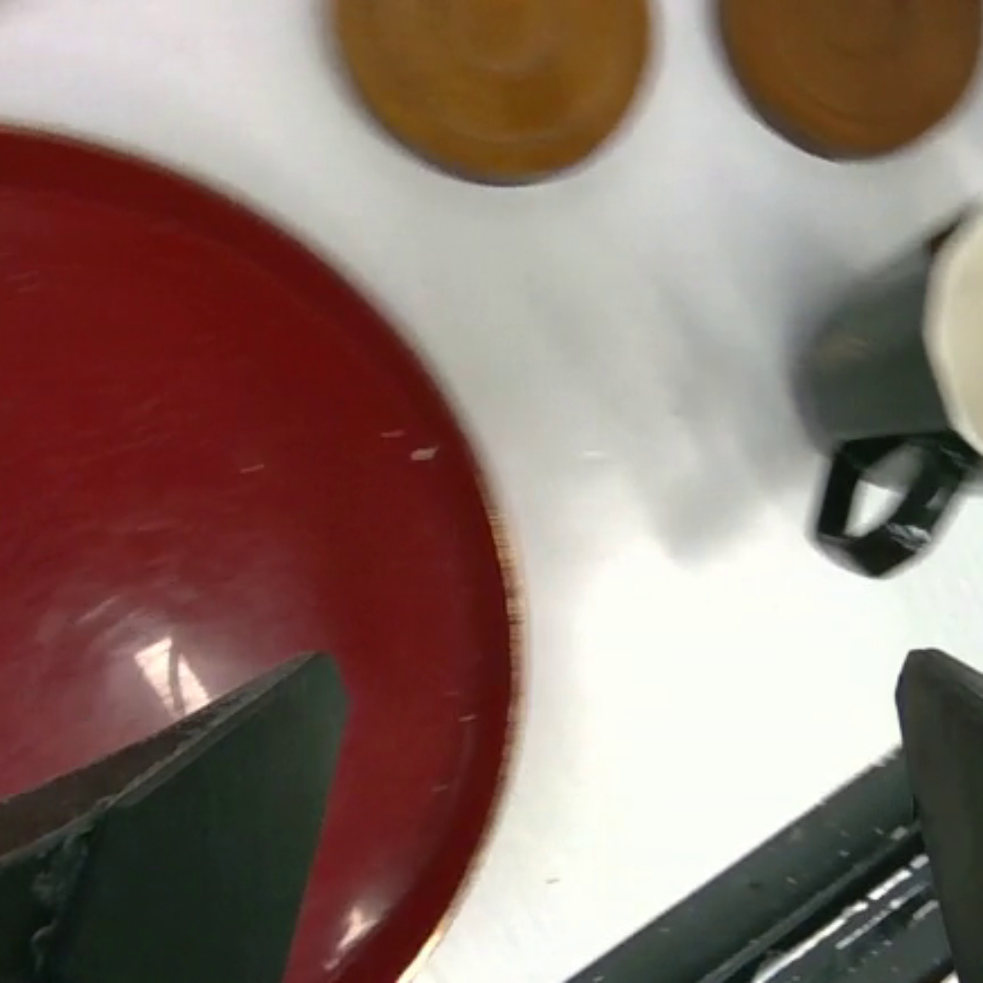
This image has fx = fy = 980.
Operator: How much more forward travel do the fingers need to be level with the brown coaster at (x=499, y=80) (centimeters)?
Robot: 24.0 centimeters forward.
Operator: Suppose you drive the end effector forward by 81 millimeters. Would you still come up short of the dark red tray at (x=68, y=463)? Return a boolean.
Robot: true
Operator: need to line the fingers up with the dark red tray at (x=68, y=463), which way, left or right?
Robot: Going by the photo, left.
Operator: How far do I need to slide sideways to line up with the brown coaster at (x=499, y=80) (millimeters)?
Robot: For the brown coaster at (x=499, y=80): 40 millimeters left.
